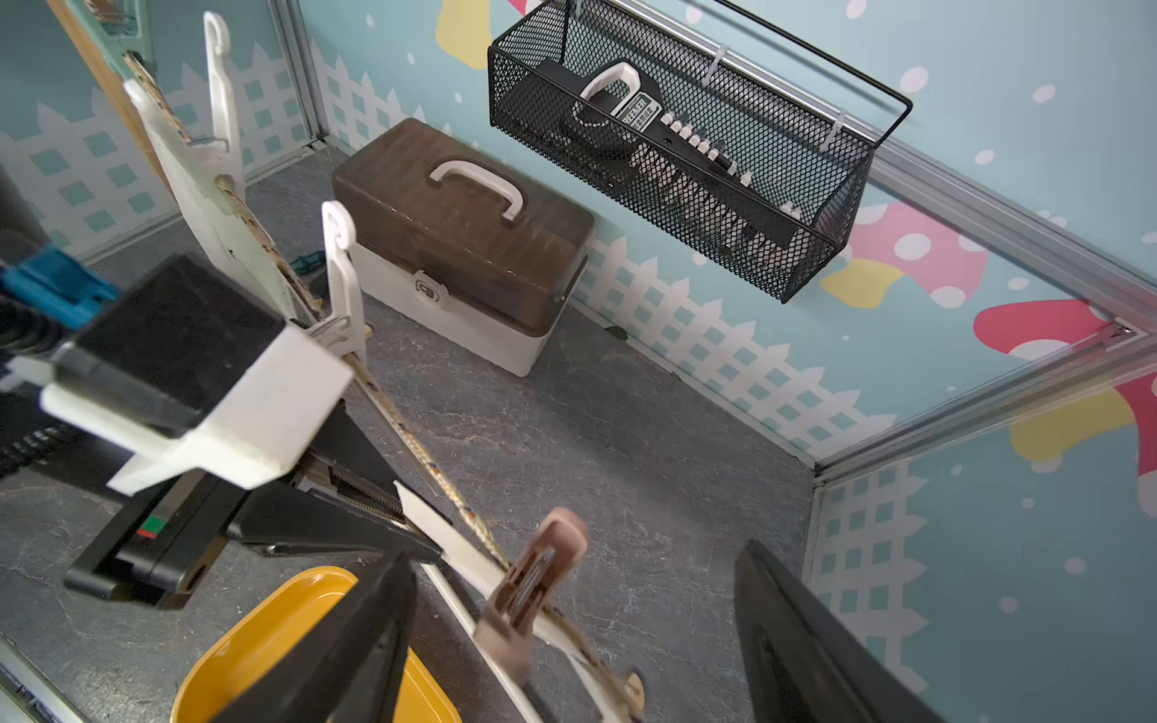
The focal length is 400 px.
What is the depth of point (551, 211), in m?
0.560
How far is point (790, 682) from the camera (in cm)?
6.7
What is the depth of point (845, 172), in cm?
42.8
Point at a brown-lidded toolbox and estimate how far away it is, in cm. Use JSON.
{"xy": [467, 252], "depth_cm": 49.2}
